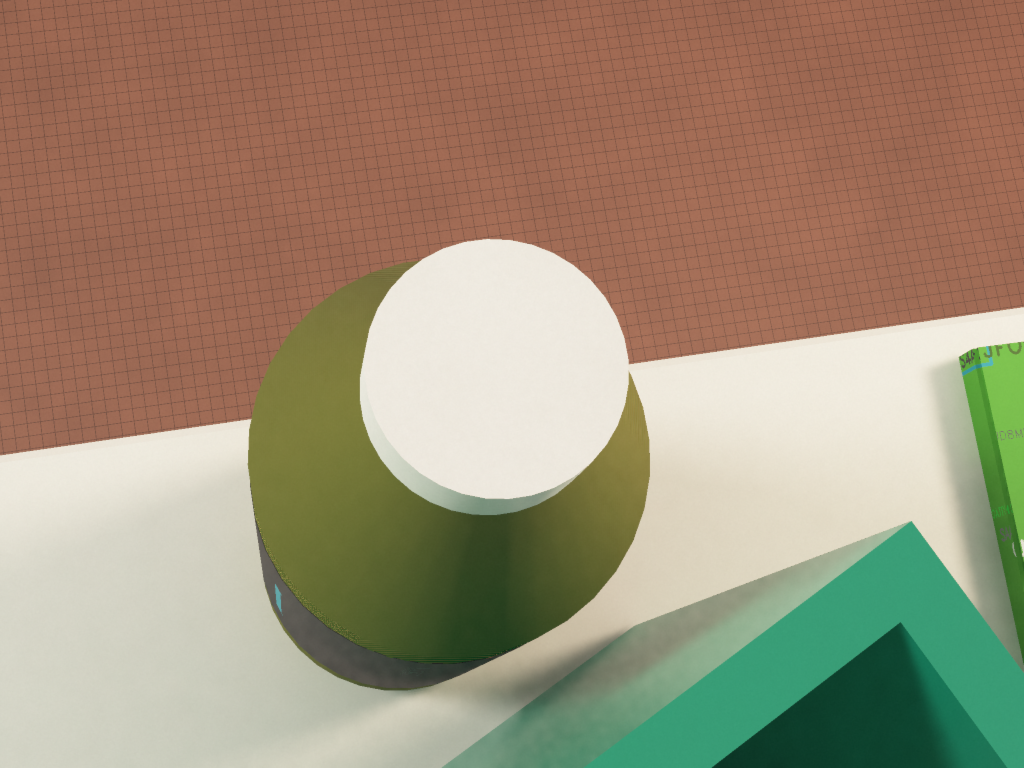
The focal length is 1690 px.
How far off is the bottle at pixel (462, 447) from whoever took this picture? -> That's 18.8 cm.
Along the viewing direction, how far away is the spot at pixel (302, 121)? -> It's about 113.8 cm away.
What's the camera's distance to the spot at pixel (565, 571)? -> It's 22.9 cm away.
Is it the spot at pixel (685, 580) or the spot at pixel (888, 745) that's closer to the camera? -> The closer one is the spot at pixel (888, 745).
